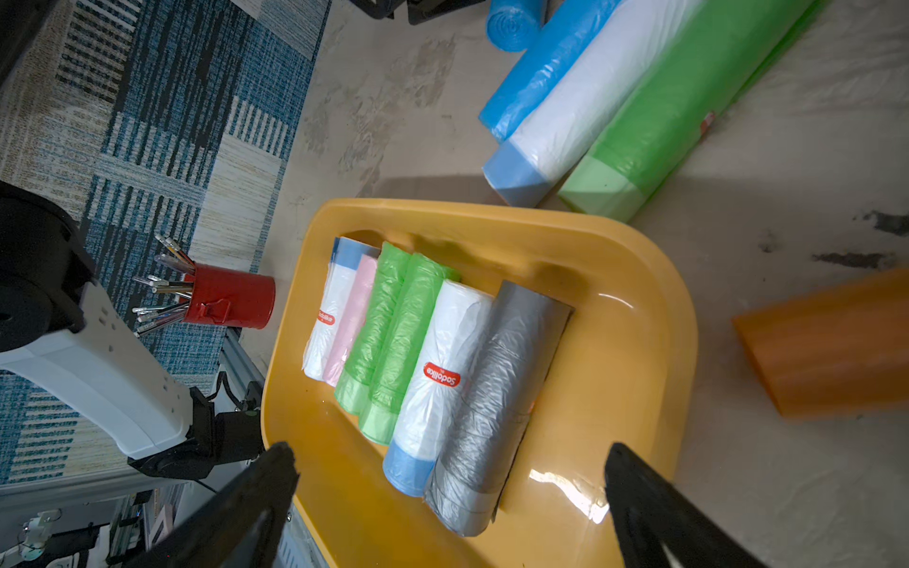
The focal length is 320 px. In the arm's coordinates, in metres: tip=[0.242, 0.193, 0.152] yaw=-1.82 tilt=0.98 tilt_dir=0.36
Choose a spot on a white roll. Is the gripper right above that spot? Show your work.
White roll: at (554, 137)
Spot straight below the gripper: (596, 424)
Gap right in the picture ≈ 0.006 m (measured parallel to the ground, though from here the point appears left of the landing spot)
Gap up in the picture ≈ 0.169 m
Picture right, in the arm's axes = (cos(yaw), sin(yaw)) = (cos(-1.82), sin(-1.82)) = (-0.247, -0.969)
Picture up, in the arm's axes = (-sin(yaw), cos(yaw)) = (0.969, -0.247)
Move = gap right × picture right + gap up × picture up = 0.006 × (-0.247, -0.969) + 0.169 × (0.969, -0.247) = (0.162, -0.048) m
Goal = tip + move = (0.242, 0.193) + (0.162, -0.048) = (0.404, 0.145) m
Distance to move = √(0.162² + (-0.048)²) = 0.169 m
Lined up (within 0.02 m)? 0.169 ≥ 0.02, so no
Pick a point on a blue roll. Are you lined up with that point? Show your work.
Blue roll: at (575, 24)
Spot straight below the gripper: (596, 424)
Gap right in the picture ≈ 0.028 m (measured parallel to the ground, though from here the point appears left of the landing spot)
Gap up in the picture ≈ 0.237 m
Picture right, in the arm's axes = (cos(yaw), sin(yaw)) = (cos(-1.82), sin(-1.82)) = (-0.247, -0.969)
Picture up, in the arm's axes = (-sin(yaw), cos(yaw)) = (0.969, -0.247)
Move = gap right × picture right + gap up × picture up = 0.028 × (-0.247, -0.969) + 0.237 × (0.969, -0.247) = (0.223, -0.086) m
Goal = tip + move = (0.242, 0.193) + (0.223, -0.086) = (0.465, 0.107) m
Distance to move = √(0.223² + (-0.086)²) = 0.239 m
Lined up (within 0.02 m)? 0.239 ≥ 0.02, so no
